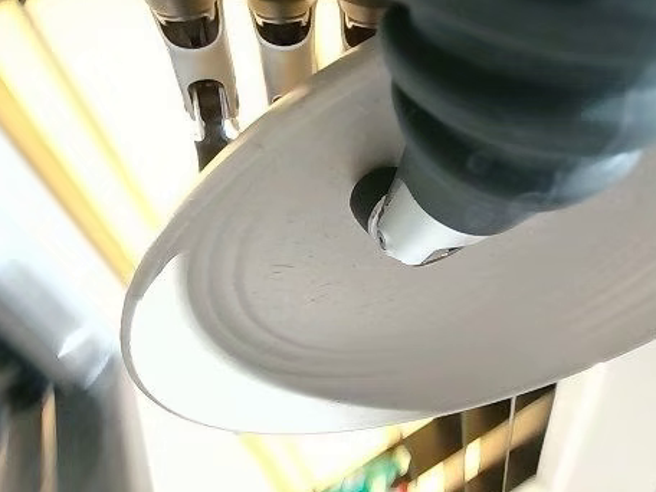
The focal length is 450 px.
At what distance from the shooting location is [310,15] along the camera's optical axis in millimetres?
121

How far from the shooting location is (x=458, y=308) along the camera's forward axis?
0.205 meters

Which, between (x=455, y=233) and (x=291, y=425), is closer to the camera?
(x=455, y=233)

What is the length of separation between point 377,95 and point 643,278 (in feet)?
0.560

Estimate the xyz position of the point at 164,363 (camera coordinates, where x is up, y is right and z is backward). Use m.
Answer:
(-0.040, -0.056, -0.154)

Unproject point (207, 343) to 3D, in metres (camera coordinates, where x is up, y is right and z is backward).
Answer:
(-0.035, -0.044, -0.163)

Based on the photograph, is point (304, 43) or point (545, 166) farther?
point (304, 43)

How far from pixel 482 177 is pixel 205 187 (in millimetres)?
64

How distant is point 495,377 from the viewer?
244 millimetres

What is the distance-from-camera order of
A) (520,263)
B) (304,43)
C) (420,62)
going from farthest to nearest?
(520,263) → (304,43) → (420,62)

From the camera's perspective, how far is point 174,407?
173mm

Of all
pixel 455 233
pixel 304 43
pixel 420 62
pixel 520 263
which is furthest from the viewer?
pixel 520 263

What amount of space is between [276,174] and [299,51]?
4.7cm

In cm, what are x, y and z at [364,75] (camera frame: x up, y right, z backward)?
(3.7, 0.8, -9.6)

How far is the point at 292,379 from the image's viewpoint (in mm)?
205

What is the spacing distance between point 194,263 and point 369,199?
0.053 meters

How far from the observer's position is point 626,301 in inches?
8.41

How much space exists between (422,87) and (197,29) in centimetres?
8.0

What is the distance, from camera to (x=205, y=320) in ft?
0.505

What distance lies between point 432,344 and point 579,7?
18.8cm

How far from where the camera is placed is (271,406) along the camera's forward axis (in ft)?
0.674

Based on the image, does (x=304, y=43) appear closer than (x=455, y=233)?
No

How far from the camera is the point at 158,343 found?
14.6cm
